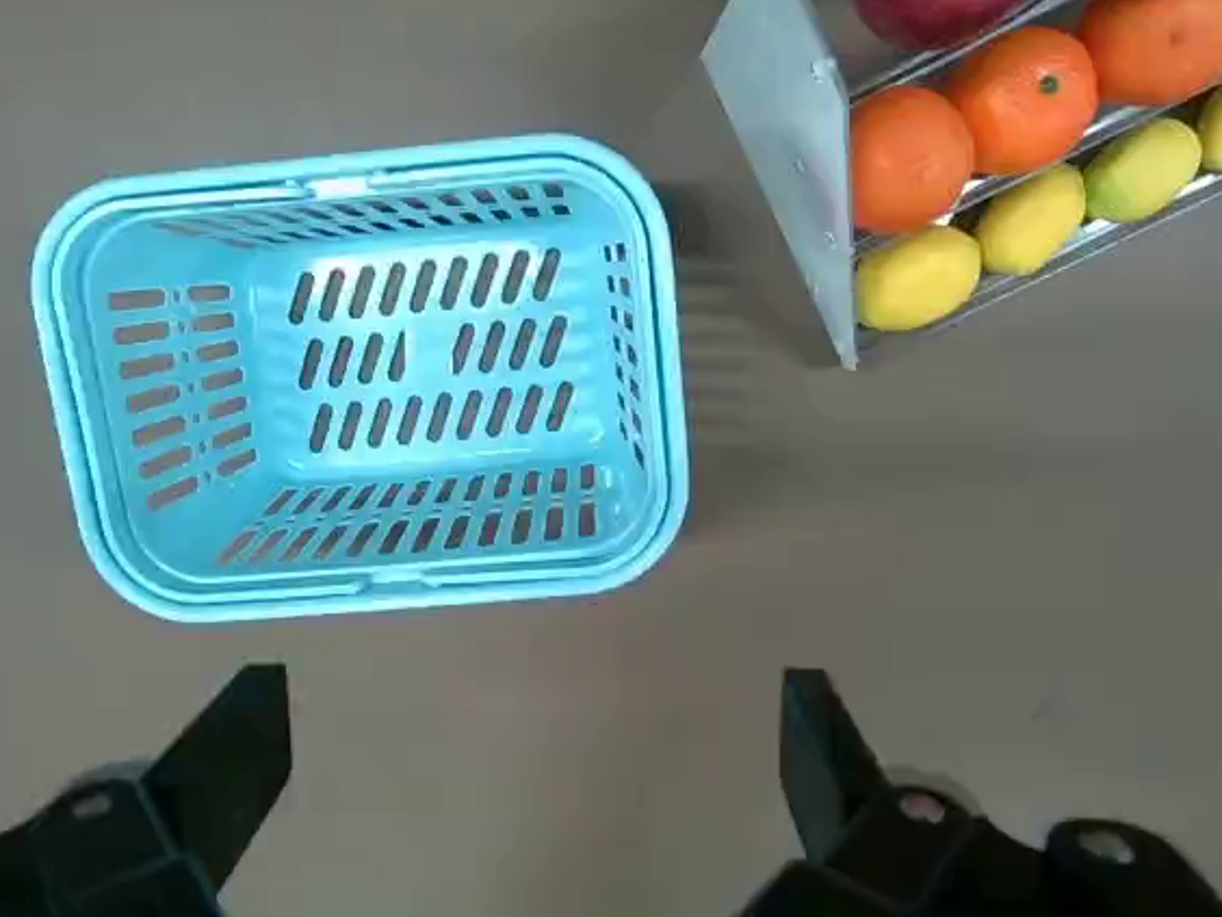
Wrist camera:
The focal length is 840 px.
Can the hand, opened 42 cm, get around the blue basket @ (x=375, y=380)? (yes/no)
yes
What is the depth value of the blue basket @ (x=375, y=380)?
60.4 cm
